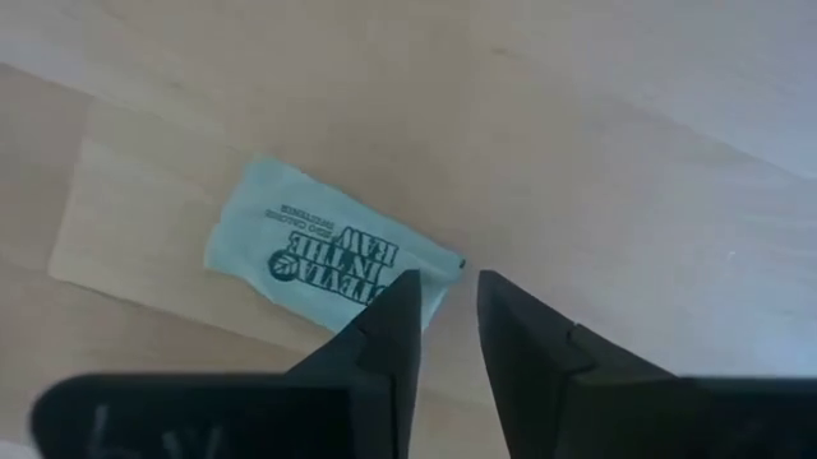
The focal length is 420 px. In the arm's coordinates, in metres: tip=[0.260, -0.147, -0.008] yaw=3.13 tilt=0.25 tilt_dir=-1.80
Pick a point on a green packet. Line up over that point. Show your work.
Green packet: at (301, 241)
Where the gripper would land: (445, 291)
Offset right in the image ≈ -0.039 m
Offset up in the image ≈ 0.015 m
Image right, in the arm's axes = (cos(yaw), sin(yaw)) = (cos(3.13), sin(3.13)) = (-1.000, 0.012)
Image up, in the arm's axes = (-sin(yaw), cos(yaw)) = (-0.012, -1.000)
Move = offset right * image right + offset up * image up = -0.039 * (-1.000, 0.012) + 0.015 * (-0.012, -1.000) = (0.039, -0.015) m
Goal = tip + move = (0.260, -0.147) + (0.039, -0.015) = (0.299, -0.162) m
Length of the move = sqrt(0.039^2 + (-0.015)^2) = 0.042 m
Lined up before the move (within 0.02 m)? 0.042 >= 0.02, so no
